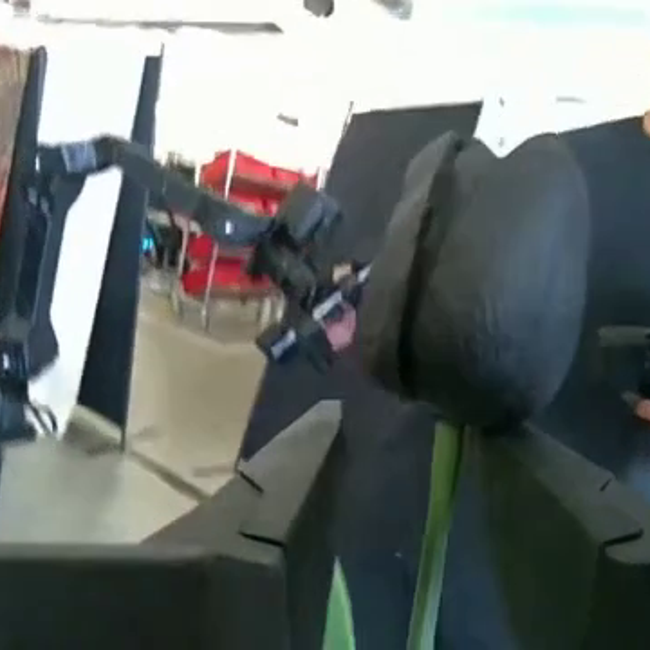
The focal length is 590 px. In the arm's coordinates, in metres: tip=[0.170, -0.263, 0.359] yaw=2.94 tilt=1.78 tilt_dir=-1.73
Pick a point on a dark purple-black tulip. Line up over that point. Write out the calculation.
Dark purple-black tulip: pixel (473, 287)
Going straight down, the gripper lands at: (413, 432)
Error right in the picture ≈ 0.003 m
Error up in the picture ≈ -0.010 m (measured parallel to the ground, though from here the point appears above the landing spot)
Picture right, in the arm's axes = (cos(yaw), sin(yaw)) = (cos(2.94), sin(2.94)) = (-0.980, 0.200)
Picture up, in the arm's axes = (-sin(yaw), cos(yaw)) = (-0.200, -0.980)
Move = error right * picture right + error up * picture up = 0.003 * (-0.980, 0.200) + (-0.010) * (-0.200, -0.980) = (-0.001, 0.010) m
Goal = tip + move = (0.170, -0.263) + (-0.001, 0.010) = (0.169, -0.253) m
Distance to move = sqrt((-0.001)^2 + 0.010^2) = 0.010 m
Lined up to begin with (within 0.02 m)? 0.010 < 0.02, so yes
